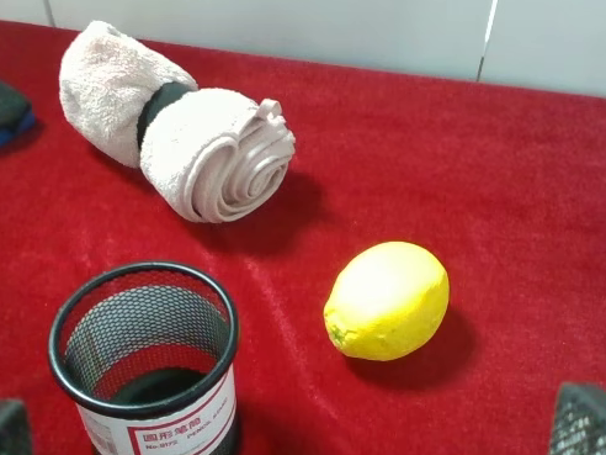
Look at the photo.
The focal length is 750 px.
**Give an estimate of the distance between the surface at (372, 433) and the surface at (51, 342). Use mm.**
184 millimetres

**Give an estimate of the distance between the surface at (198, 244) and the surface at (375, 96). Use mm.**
222 millimetres

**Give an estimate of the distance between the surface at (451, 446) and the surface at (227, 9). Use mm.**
452 millimetres

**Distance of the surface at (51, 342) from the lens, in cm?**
34.4 centimetres

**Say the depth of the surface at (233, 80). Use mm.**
661 millimetres

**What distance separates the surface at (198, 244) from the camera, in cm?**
51.9 centimetres

